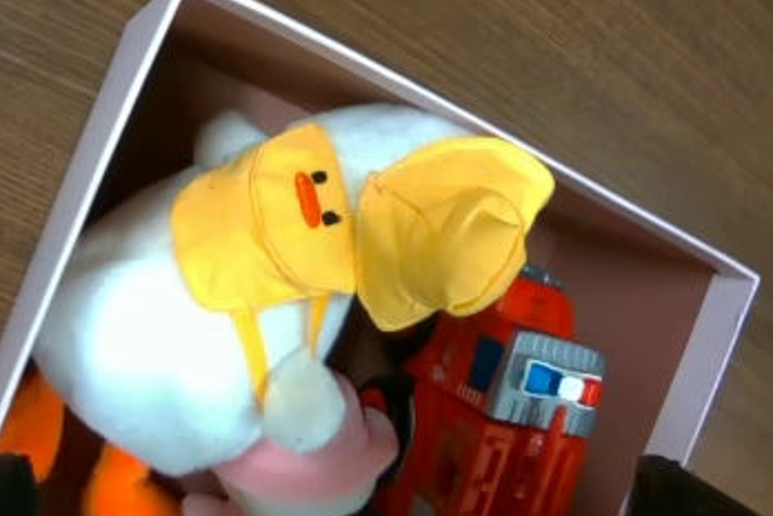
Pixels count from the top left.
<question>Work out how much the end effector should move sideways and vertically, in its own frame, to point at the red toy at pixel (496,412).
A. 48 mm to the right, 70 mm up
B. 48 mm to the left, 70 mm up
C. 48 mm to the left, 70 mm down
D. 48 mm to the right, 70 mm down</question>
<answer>D</answer>
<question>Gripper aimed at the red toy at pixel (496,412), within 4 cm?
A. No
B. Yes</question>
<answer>A</answer>
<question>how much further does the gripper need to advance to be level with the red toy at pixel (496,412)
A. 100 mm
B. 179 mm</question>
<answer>A</answer>
